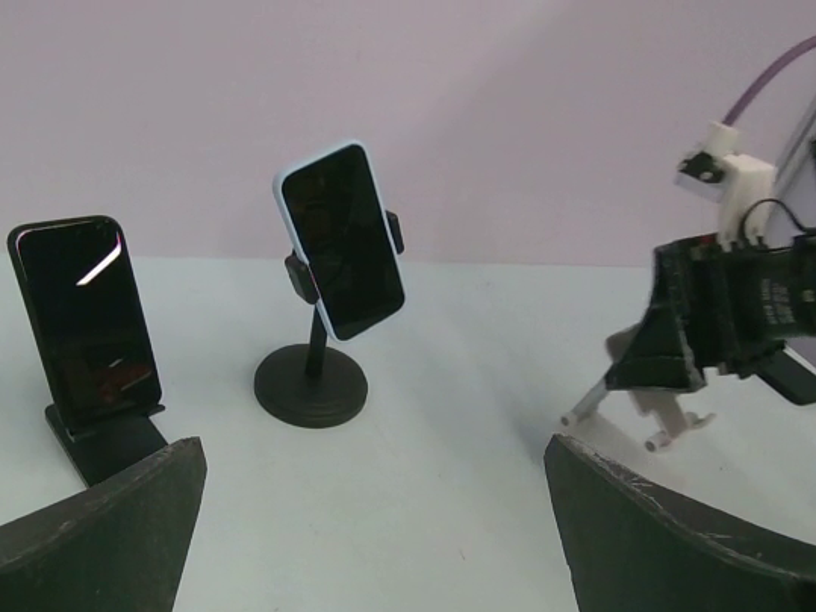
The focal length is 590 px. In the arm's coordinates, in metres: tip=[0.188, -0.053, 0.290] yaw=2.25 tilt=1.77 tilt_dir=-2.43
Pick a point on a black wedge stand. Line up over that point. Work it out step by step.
Black wedge stand: pixel (102, 440)
Going straight down, the gripper lands: below the picture
Gap right in the picture ≈ -0.183 m
Gap up in the picture ≈ 0.236 m
Picture right, in the arm's axes = (cos(yaw), sin(yaw)) = (cos(2.25), sin(2.25)) = (-0.628, 0.778)
Picture up, in the arm's axes = (-sin(yaw), cos(yaw)) = (-0.778, -0.628)
Move = gap right * picture right + gap up * picture up = -0.183 * (-0.628, 0.778) + 0.236 * (-0.778, -0.628) = (-0.069, -0.291) m
Goal = tip + move = (0.188, -0.053) + (-0.069, -0.291) = (0.119, -0.344) m
Distance to move = sqrt((-0.069)^2 + (-0.291)^2) = 0.299 m
Lined up to begin with (within 0.02 m)? 0.299 >= 0.02, so no
